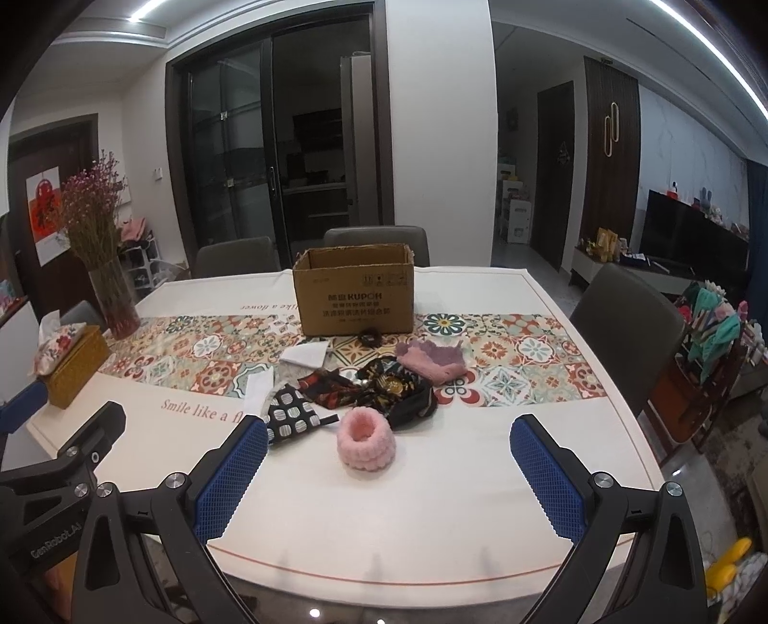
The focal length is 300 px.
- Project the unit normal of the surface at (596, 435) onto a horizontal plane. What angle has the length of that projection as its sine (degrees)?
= 0
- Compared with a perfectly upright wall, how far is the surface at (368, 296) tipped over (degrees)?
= 2
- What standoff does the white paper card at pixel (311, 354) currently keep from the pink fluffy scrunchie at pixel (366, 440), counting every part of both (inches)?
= 6.2
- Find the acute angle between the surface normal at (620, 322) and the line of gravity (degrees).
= 63
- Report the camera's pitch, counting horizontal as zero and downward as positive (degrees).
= 29
